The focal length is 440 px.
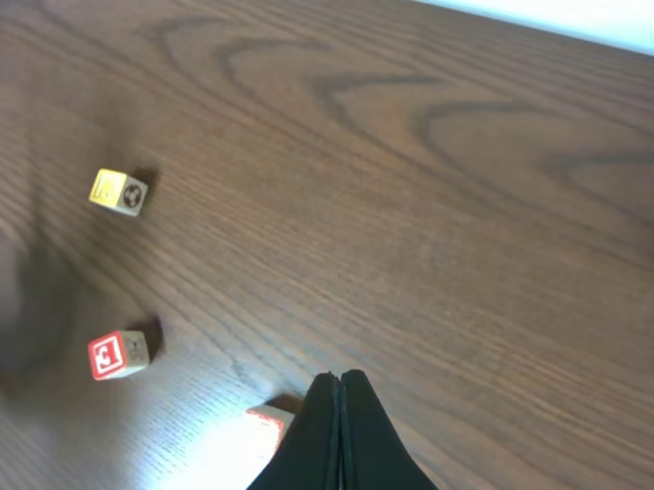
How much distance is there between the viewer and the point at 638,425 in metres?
0.273

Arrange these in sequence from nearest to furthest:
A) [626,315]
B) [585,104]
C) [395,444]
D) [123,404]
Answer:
1. [395,444]
2. [626,315]
3. [585,104]
4. [123,404]

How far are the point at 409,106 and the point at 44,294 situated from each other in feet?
1.212

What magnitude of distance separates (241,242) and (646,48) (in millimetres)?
346

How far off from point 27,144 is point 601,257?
0.534 m

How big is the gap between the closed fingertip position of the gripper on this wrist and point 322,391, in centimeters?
1.5

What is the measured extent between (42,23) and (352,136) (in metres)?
0.393

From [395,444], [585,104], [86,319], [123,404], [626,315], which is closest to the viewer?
[395,444]

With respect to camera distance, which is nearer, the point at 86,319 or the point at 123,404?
the point at 123,404

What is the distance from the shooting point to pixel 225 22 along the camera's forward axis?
42.6 centimetres

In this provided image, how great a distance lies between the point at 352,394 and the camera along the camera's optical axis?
3.16 inches

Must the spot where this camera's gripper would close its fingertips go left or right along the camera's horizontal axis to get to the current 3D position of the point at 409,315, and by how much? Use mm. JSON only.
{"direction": "right", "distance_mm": 59}

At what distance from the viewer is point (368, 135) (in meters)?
0.363

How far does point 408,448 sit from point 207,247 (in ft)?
0.730

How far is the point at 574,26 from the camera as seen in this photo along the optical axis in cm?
33.6

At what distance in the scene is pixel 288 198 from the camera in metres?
0.368

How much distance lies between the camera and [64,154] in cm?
44.2

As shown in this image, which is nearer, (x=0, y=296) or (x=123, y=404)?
(x=123, y=404)

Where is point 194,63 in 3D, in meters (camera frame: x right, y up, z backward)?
(-0.128, 0.175, -0.425)

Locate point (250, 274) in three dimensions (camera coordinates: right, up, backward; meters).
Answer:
(-0.063, -0.024, -0.362)

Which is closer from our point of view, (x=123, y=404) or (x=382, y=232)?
(x=382, y=232)

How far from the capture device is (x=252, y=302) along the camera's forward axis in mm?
357

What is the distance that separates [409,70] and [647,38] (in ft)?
0.574

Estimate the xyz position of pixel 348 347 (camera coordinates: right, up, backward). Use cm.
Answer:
(1.6, -7.6, -32.9)

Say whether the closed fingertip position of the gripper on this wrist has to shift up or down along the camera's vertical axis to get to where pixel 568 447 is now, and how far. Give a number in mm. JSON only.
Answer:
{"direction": "down", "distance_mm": 96}

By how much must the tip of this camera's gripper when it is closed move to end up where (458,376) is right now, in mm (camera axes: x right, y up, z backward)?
(90, -57, -211)

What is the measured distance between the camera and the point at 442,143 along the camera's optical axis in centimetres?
34.5
